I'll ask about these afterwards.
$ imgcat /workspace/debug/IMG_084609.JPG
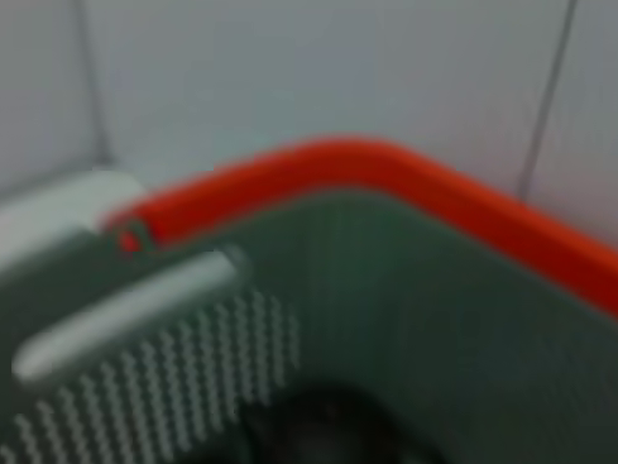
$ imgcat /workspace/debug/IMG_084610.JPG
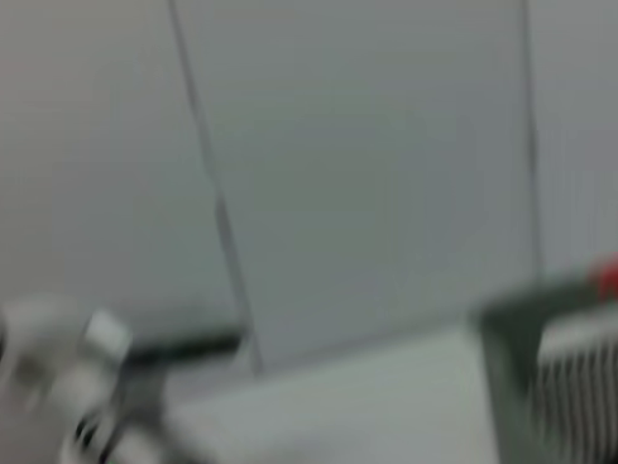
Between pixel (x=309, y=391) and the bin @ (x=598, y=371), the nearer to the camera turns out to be the bin @ (x=598, y=371).
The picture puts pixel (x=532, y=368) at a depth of five hundred seventy-six millimetres.
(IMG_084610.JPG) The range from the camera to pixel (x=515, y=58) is eight hundred thirty-five millimetres.
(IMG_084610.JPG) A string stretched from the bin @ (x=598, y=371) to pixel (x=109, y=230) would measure four hundred ninety-three millimetres.
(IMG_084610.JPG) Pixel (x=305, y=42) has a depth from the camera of seven hundred eighty-one millimetres.
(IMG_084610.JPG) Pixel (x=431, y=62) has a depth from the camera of eight hundred seventeen millimetres.
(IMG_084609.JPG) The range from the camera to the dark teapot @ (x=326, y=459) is three hundred eighty-five millimetres.
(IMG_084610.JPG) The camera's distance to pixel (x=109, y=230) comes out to eight hundred five millimetres.
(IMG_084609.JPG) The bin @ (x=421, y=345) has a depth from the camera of three hundred ninety-two millimetres.
